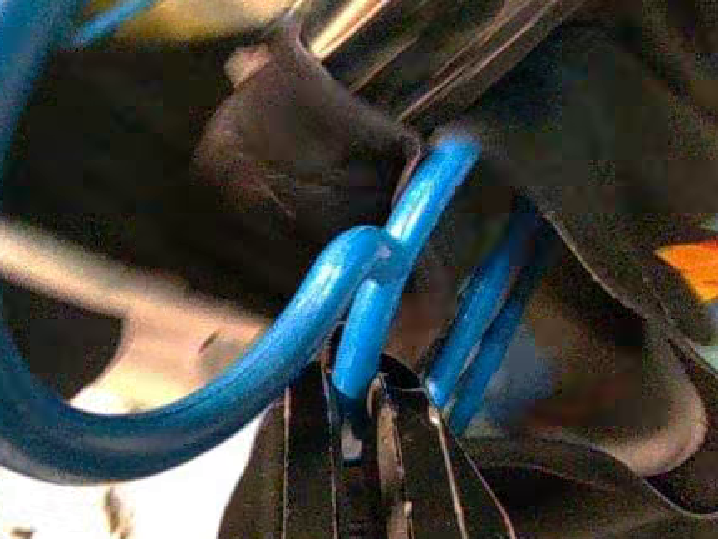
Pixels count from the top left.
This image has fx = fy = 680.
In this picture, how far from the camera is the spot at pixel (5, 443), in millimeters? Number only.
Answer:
60
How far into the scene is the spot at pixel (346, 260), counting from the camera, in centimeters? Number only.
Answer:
8.4
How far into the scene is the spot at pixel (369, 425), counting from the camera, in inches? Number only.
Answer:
3.5
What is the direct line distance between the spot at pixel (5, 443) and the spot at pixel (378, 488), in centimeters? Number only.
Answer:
4.2
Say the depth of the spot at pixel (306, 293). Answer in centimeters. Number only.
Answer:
8.2
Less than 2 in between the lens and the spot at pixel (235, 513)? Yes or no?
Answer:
no
